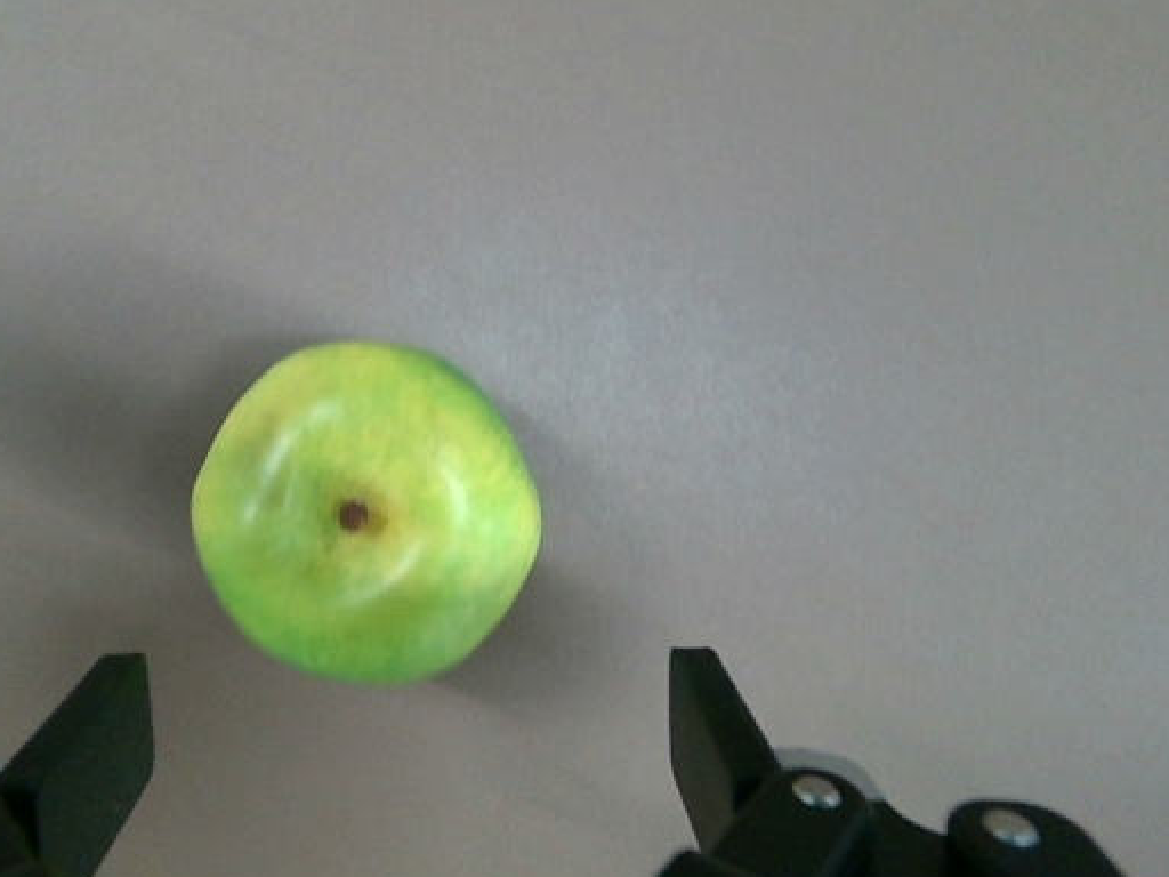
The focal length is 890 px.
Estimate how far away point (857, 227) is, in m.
0.253
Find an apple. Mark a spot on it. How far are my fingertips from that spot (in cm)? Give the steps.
Where the fingertips would meet: at (410, 668), depth ≈ 16.4 cm
Apple: at (364, 508), depth ≈ 17.7 cm
Forward = object depth - fingertip depth = 17.7 - 16.4 = 1.3 cm
Right of the fingertips ≈ -1.0 cm
Down from the fingertips ≈ -2.7 cm
Straight-line distance = sqrt(forward^2 + right^2 + down^2) = sqrt(1.3^2 + (-1.0)^2 + (-2.7)^2) = 3.2 cm
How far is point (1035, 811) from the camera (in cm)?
9.6
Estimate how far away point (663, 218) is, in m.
0.251
